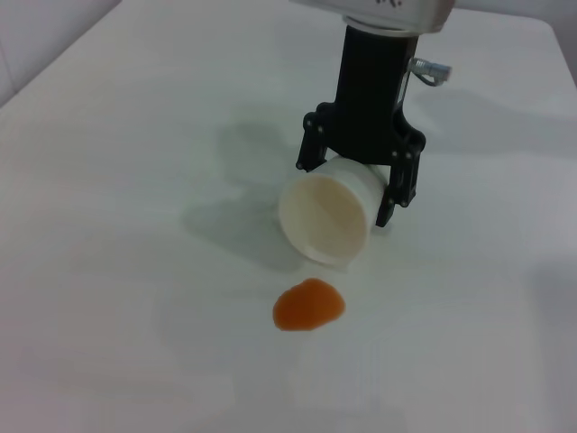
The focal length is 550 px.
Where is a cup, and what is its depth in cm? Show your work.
Location: (325, 217)
Edges: (313, 261), (341, 158)
Size in pixels = √((341 − 313)² + (261 − 158)²) = 107 px
Actual size ≈ 8.1 cm
Depth = focal length × actual size ÷ size in pixels = 550 × 8.1 ÷ 107 = 41.6 cm
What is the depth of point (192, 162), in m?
0.504
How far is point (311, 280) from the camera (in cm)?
40.6
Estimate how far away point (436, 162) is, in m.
0.527
